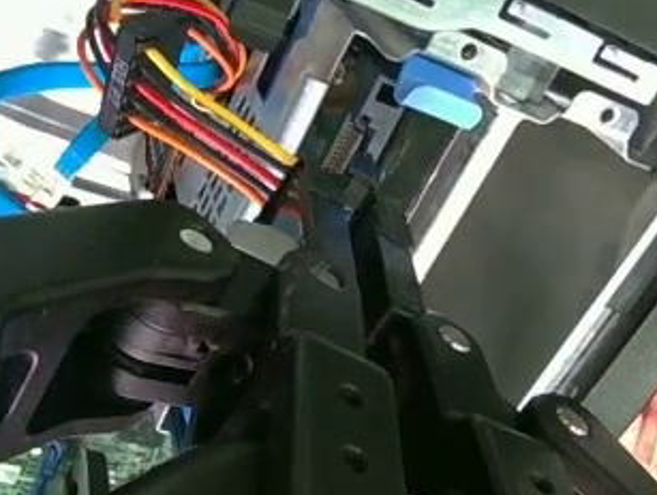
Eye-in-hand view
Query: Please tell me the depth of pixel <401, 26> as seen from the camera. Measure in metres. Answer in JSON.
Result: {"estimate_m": 0.16}
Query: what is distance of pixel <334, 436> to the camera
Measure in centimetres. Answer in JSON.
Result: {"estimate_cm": 9}
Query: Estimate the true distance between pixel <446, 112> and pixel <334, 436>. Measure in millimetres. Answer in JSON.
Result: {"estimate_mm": 96}
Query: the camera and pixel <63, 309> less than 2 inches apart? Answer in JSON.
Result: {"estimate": false}
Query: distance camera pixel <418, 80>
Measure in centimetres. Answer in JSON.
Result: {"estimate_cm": 17}
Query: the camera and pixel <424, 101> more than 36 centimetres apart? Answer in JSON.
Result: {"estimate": false}
